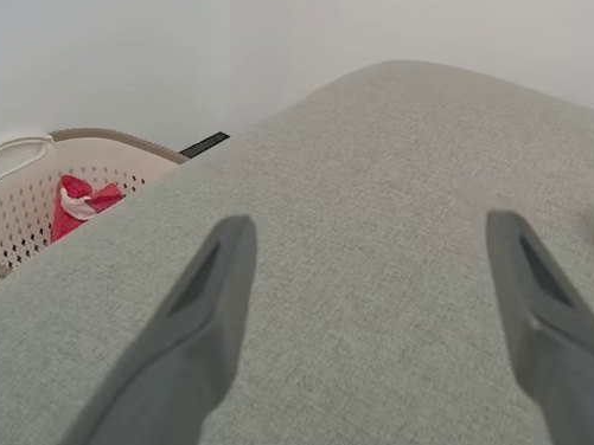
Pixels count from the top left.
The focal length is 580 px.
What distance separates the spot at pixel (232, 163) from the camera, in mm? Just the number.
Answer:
380
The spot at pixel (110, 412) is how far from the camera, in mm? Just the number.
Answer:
72
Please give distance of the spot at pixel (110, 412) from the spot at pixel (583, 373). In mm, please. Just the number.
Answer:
56
